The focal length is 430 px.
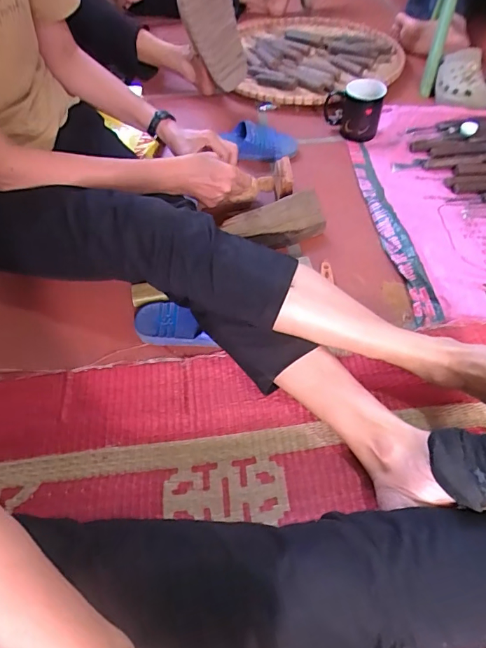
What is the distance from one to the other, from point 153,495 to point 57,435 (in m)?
0.148

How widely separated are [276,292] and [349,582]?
297 millimetres

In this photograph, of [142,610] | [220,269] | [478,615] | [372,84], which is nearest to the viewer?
[142,610]

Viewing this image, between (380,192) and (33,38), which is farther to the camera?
(380,192)

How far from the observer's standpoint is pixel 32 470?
517 mm

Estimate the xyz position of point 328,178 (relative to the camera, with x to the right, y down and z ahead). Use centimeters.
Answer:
(16.7, -28.3, 83.6)

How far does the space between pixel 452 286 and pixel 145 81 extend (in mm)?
872

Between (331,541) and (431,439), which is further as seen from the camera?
(431,439)

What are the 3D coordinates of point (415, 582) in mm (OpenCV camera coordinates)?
(147, 220, 366)

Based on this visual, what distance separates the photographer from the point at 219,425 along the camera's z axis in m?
0.546

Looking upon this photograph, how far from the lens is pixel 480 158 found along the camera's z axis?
81.9cm

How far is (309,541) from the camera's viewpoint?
0.368 m

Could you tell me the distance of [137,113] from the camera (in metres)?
0.796

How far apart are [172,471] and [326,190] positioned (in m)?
0.582

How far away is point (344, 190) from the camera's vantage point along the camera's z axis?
812 mm

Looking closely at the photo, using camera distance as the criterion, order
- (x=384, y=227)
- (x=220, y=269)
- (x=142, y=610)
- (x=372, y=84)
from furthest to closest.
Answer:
(x=372, y=84), (x=384, y=227), (x=220, y=269), (x=142, y=610)

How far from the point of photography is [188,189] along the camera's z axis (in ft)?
2.128

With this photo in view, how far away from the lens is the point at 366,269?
0.691 meters

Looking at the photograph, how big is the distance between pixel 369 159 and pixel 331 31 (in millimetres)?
592

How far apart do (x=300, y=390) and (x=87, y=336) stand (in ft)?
1.067

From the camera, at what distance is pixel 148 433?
0.541 metres

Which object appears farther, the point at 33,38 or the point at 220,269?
the point at 33,38

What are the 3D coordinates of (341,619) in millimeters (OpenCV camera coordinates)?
(77, 233, 338)
